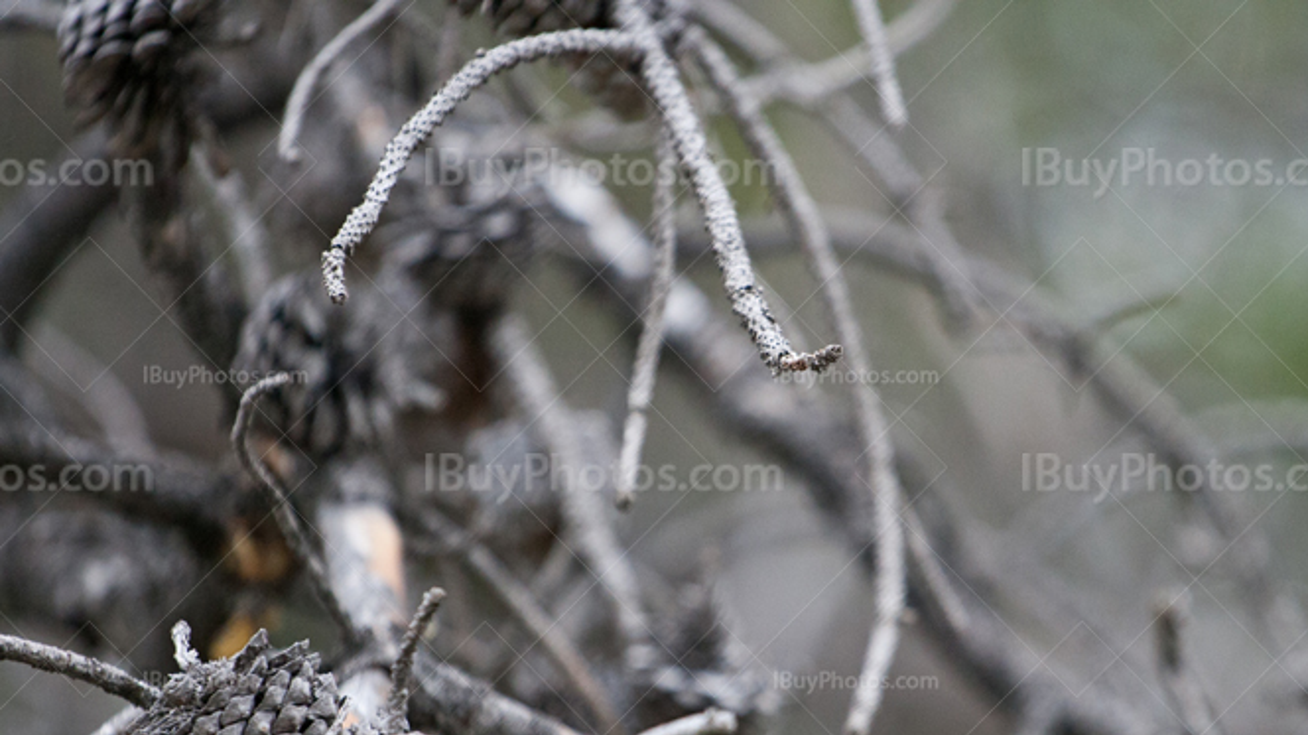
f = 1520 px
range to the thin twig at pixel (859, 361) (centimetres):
30.7
